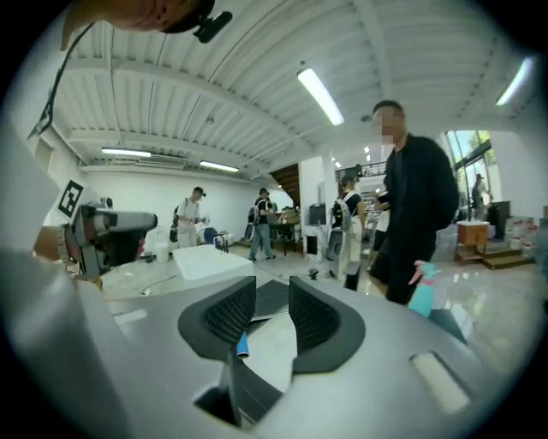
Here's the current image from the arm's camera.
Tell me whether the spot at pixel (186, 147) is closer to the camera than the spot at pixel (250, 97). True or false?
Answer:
False
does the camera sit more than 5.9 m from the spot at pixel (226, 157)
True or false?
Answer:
False
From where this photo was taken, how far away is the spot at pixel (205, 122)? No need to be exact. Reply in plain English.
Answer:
Somewhere near 2.0 m.
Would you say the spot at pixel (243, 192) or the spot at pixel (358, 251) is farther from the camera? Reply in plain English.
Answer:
It would be the spot at pixel (243, 192).
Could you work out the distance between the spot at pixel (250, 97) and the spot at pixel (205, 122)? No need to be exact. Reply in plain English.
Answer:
Straight line: 1.1 m.
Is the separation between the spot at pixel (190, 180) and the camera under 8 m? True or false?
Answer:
True
